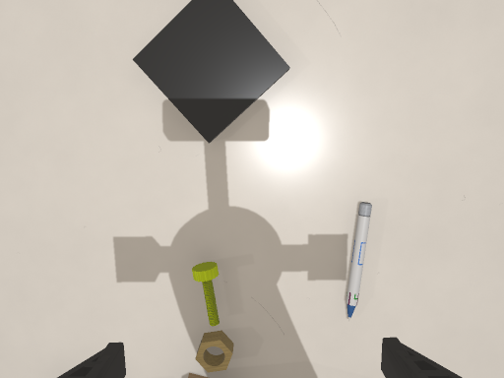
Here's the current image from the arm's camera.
1. The bolt: still ahead of the fingertips after they advance 6.3 in in the direction they face? Reply YES or NO.
NO
2. how far do I still have to push forward to be even with the tile at column 211, row 64
Answer in a sentence.
The fingertips would come level with the tile at column 211, row 64 after a forward move of 5 in.
3. Fingertips: closer than 2 in to the pen? Reply YES or NO.
NO
4. Which way should you move, and how far in each direction, so you point directly at the nut? Answer in a sentence.
To aim the arm at the nut, jog it 1 in left and 3 in down.
5. Estimate the sideways and vertical offset of the spot at column 25, row 181 from the gripper's line of sight. Answer in a sentence.
Lining the jaws up with the spot at column 25, row 181 requires a translation of 7 in left and 2 in up.
6. does the spot at column 210, row 260 fall within 9 in of gripper tips
Reply YES or NO.
YES
